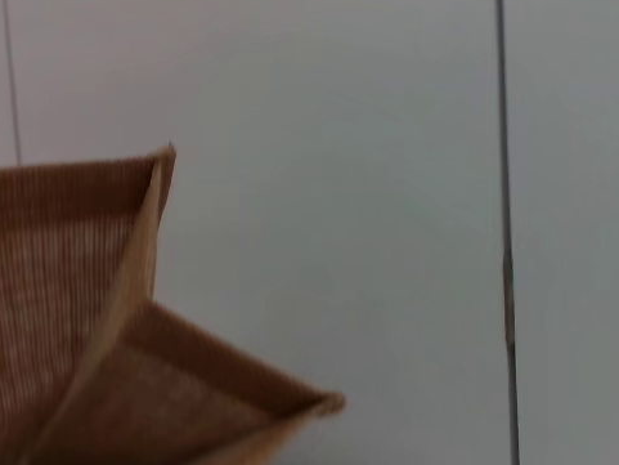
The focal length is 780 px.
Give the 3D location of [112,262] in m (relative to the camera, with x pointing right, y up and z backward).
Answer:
(-0.078, -0.012, -0.311)

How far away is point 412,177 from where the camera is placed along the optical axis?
16.60 inches

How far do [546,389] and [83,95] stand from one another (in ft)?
1.26

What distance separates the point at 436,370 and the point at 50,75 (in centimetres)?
36.9

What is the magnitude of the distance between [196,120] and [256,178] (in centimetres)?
6.4

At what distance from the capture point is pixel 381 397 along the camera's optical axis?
1.456ft

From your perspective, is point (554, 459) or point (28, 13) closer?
point (554, 459)

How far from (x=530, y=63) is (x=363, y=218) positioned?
0.405 feet

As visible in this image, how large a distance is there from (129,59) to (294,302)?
8.34 inches

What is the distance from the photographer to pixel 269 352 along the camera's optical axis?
1.609 feet

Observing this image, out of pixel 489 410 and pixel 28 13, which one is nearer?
pixel 489 410

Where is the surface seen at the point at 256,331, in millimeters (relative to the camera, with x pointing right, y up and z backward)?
(-33, -63, -495)

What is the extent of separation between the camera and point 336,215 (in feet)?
1.48

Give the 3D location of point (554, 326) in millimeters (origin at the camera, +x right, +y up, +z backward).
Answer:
(121, -46, -384)

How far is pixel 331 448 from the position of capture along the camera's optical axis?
469mm

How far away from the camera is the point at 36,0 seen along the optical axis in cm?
59.6

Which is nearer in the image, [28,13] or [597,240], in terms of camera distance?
[597,240]

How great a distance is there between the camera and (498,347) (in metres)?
0.40

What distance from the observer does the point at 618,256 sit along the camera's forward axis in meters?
0.37

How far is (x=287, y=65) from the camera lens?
1.536ft

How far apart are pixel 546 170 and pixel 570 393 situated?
110 millimetres
